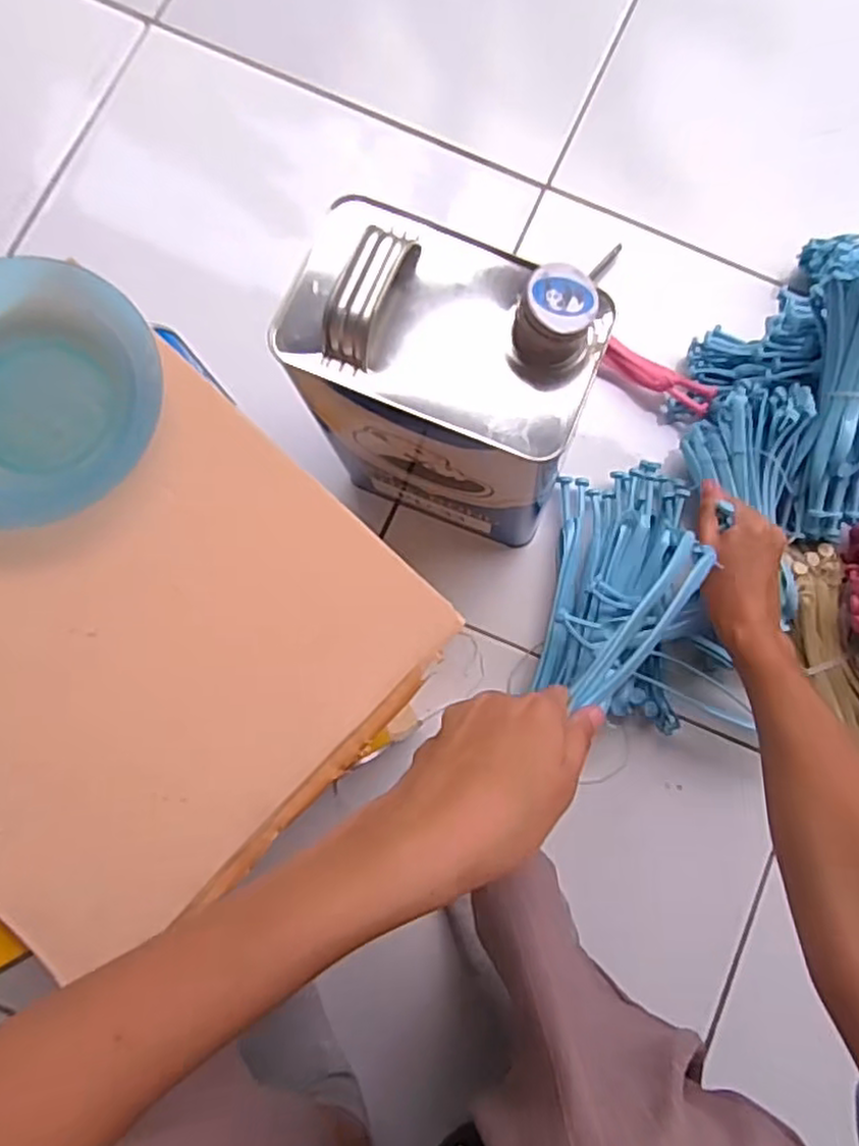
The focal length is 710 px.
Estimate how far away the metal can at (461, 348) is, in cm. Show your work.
Opposite edges: (278, 308), (578, 424)
Physical span ≈ 21.3 cm
Apparent span = √((578 − 278)² + (424 − 308)²) = 322 px
Depth = focal length × physical span / apparent span = 710 × 21.3 / 322 = 47.0 cm
